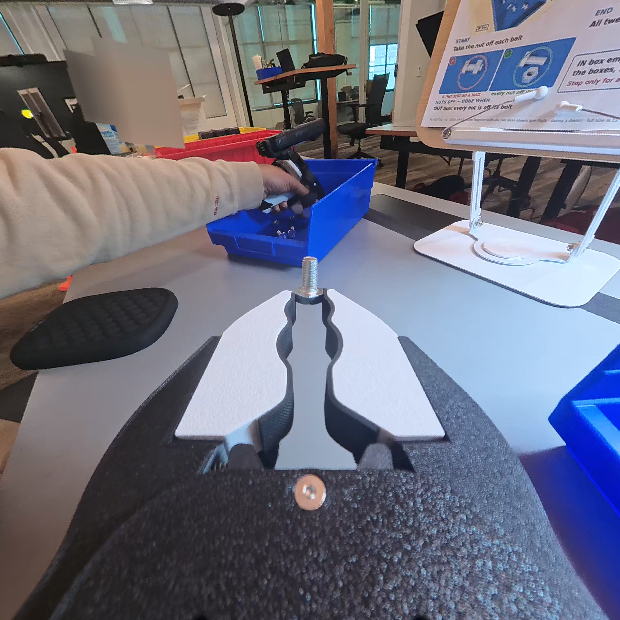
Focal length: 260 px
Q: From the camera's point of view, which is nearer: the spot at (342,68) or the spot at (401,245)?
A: the spot at (401,245)
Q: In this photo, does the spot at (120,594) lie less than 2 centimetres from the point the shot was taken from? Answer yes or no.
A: no
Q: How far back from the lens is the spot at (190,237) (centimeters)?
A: approx. 57.6 centimetres
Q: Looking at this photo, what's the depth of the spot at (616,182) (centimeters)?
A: approx. 26.6 centimetres
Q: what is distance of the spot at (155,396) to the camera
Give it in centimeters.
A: approx. 7.2 centimetres
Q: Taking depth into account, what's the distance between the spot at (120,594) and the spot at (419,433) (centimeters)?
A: approx. 6.2 centimetres
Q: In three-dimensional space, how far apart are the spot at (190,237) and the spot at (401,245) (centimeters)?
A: approx. 44.4 centimetres
